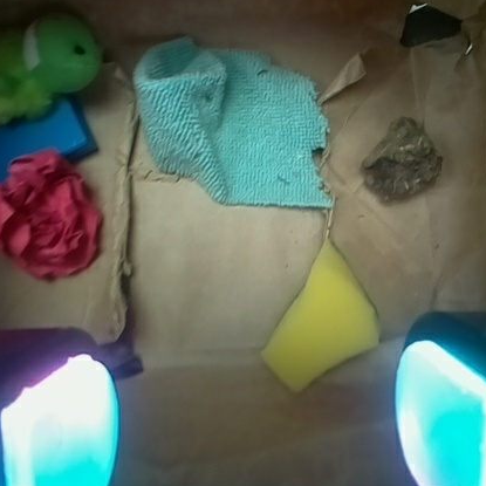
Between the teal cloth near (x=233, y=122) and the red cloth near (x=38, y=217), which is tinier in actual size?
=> The red cloth
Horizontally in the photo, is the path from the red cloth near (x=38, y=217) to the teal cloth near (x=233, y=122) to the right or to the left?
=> Right
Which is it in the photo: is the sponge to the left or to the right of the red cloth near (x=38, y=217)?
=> Right
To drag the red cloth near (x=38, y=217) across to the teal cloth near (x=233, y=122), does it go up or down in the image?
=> Up
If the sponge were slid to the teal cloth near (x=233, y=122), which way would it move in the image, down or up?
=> Up
